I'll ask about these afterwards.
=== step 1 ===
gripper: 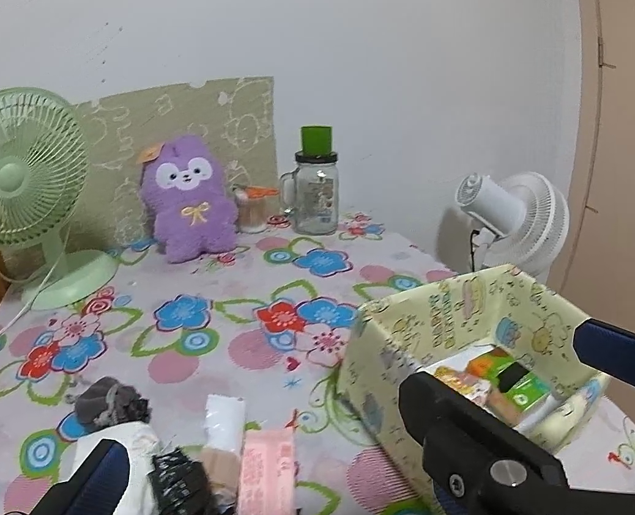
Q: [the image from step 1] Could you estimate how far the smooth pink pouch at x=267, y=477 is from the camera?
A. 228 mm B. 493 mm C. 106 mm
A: A.
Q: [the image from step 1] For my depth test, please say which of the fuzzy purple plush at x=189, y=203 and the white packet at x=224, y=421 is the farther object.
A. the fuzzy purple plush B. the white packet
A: A.
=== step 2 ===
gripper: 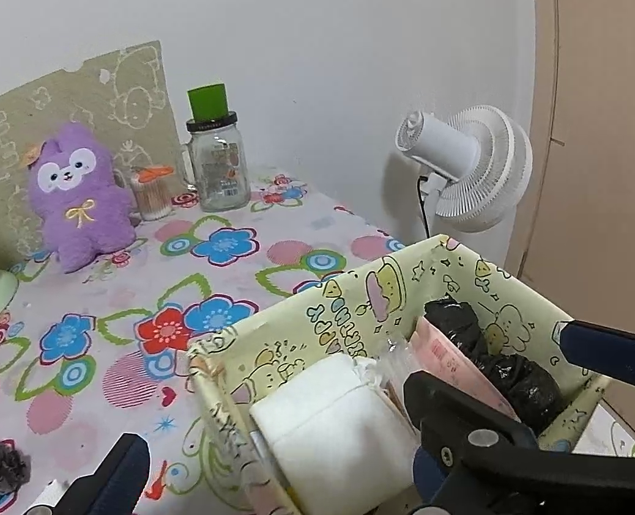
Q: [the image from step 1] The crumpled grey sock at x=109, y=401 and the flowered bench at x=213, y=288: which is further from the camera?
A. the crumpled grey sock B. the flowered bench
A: B.
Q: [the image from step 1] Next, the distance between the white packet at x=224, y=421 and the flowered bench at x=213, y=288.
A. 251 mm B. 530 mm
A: A.
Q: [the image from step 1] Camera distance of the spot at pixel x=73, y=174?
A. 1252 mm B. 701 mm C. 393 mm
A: C.
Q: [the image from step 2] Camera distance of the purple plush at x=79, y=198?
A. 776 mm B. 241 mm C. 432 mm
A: C.
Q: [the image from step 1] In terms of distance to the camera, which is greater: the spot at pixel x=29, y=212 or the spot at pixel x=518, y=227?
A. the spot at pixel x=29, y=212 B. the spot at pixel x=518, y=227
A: B.
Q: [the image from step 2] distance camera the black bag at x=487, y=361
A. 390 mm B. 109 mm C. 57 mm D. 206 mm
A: D.
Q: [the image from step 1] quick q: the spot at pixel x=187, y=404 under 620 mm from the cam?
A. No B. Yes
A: B.
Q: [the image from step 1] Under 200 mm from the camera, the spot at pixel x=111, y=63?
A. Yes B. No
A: B.
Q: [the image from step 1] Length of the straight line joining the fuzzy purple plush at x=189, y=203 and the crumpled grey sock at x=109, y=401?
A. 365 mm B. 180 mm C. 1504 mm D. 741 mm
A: A.
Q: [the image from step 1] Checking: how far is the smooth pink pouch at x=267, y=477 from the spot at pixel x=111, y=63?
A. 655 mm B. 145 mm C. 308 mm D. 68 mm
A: A.
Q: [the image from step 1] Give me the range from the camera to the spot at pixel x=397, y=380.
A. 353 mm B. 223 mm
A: B.
